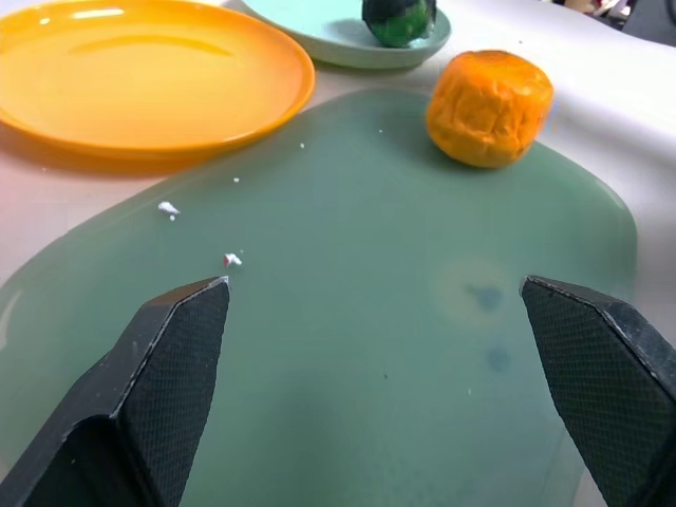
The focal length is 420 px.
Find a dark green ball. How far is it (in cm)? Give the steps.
Position in the image: (399, 20)
Endpoints: (365, 24), (429, 24)
Span in pixels = 429 - 365 = 64 px
Actual span: about 5.2 cm
Depth = focal length * actual span / span in pixels = 420 * 5.2 / 64 = 34.1 cm
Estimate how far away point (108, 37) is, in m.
0.30
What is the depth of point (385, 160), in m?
0.26
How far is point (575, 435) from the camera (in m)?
0.08
